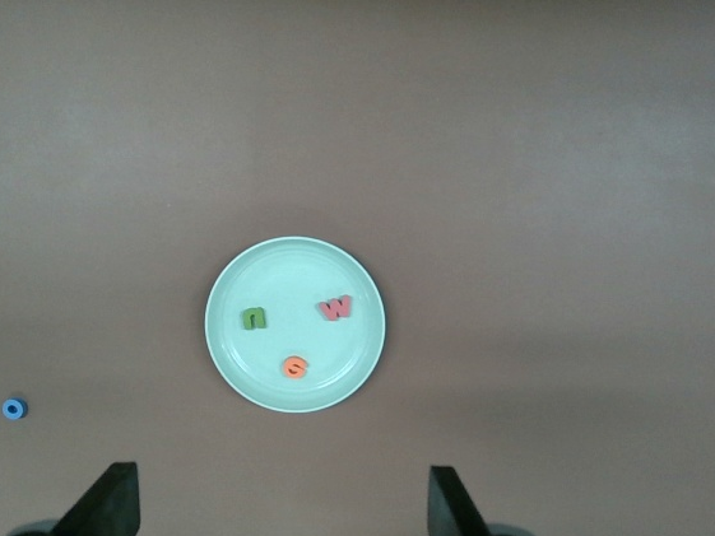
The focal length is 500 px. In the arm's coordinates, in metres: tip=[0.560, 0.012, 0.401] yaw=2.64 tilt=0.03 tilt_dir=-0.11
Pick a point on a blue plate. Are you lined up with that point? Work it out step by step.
Blue plate: pixel (296, 313)
Where the gripper would land: (317, 305)
Gap right in the image ~ -0.023 m
Gap up in the image ~ -0.009 m
Image right, in the arm's axes = (cos(yaw), sin(yaw)) = (cos(2.64), sin(2.64)) = (-0.877, 0.481)
Image up, in the arm's axes = (-sin(yaw), cos(yaw)) = (-0.481, -0.877)
Move = gap right * image right + gap up * image up = -0.023 * (-0.877, 0.481) + (-0.009) * (-0.481, -0.877) = (0.025, -0.003) m
Goal = tip + move = (0.560, 0.012) + (0.025, -0.003) = (0.585, 0.009) m
Length of the move = sqrt(0.025**2 + (-0.003)**2) = 0.025 m
Lined up (within 0.02 m)? 0.025 >= 0.02, so no
